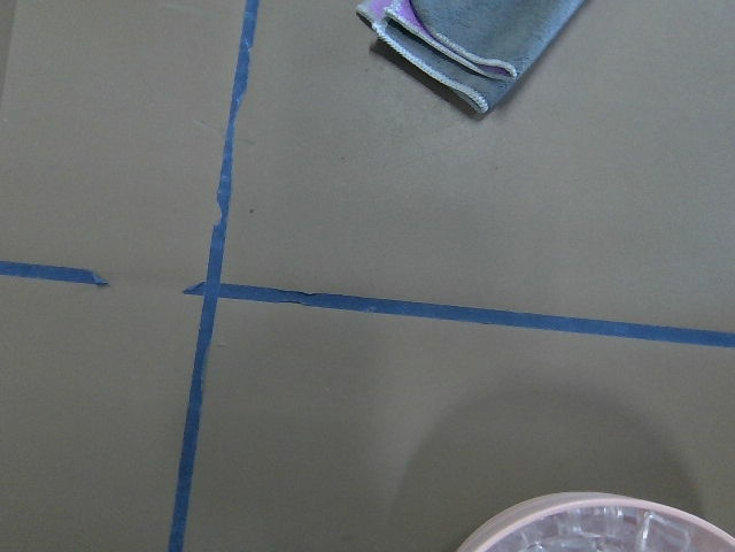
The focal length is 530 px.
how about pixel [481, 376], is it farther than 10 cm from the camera Yes.
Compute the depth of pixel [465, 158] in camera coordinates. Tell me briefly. 37.3 cm from the camera.
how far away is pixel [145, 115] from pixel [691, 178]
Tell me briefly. Roughly 38.9 cm.
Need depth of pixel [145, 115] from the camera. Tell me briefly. The camera is 38.3 cm from pixel [145, 115].
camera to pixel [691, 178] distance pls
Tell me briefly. I'd say 36.7 cm.
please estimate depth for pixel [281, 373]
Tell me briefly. About 36.3 cm.
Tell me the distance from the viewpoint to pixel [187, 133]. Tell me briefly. Pixel [187, 133] sits about 38.1 cm away.
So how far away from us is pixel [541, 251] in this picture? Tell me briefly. Pixel [541, 251] sits about 36.6 cm away.
